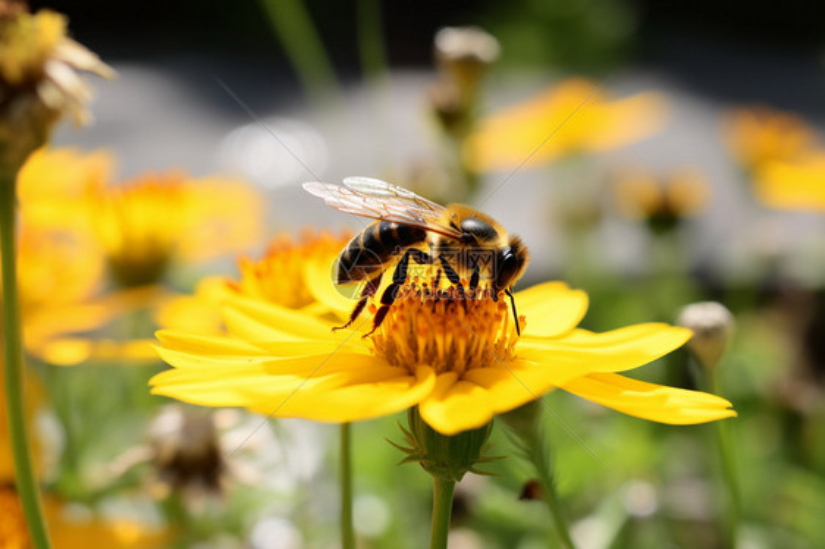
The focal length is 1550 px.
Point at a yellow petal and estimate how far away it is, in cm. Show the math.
Location: (301, 389)
Endpoints: (154, 386), (430, 389)
Apparent size = sqrt((430 - 154)^2 + (389 - 386)^2) = 276 px
Real size: about 1.7 cm
Depth = focal length * real size / apparent size = 1550 * 1.7 / 276 = 9.5 cm
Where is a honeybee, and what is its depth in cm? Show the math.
Location: (419, 231)
Endpoints: (304, 187), (524, 266)
Apparent size = sqrt((524 - 304)^2 + (266 - 187)^2) = 234 px
Real size: about 1.7 cm
Depth = focal length * real size / apparent size = 1550 * 1.7 / 234 = 11.3 cm
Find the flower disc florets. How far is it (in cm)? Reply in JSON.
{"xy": [446, 329], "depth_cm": 10.4}
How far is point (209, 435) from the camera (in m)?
0.13
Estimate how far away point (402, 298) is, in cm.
11.0
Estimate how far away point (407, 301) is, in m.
0.11
